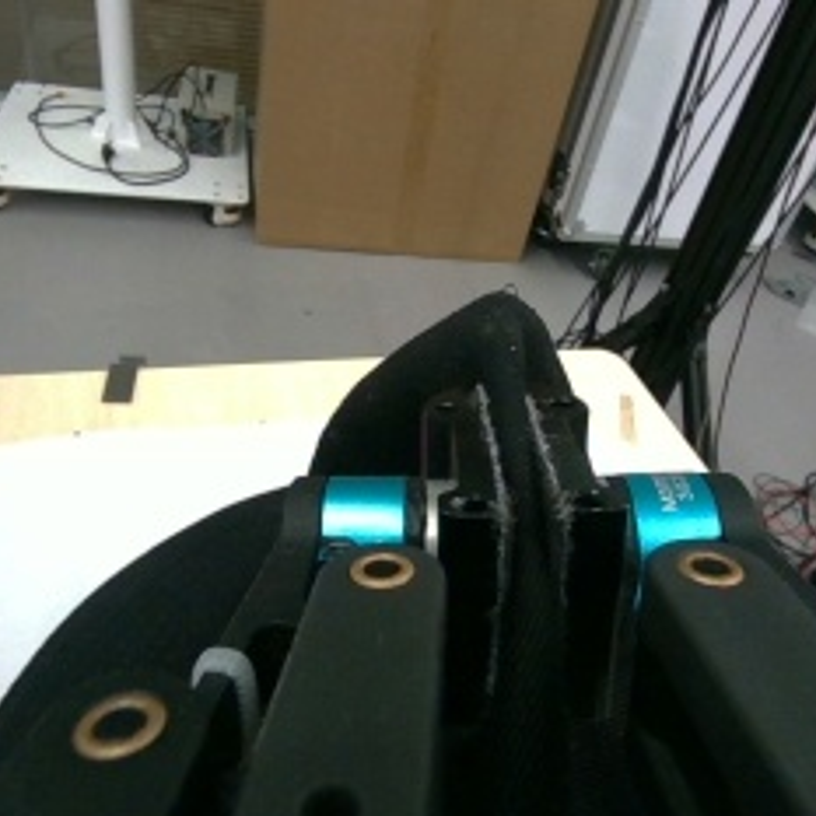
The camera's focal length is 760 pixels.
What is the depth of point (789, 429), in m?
1.83
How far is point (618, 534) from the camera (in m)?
0.08
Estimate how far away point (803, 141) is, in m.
1.27
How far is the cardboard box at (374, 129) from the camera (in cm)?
187.1
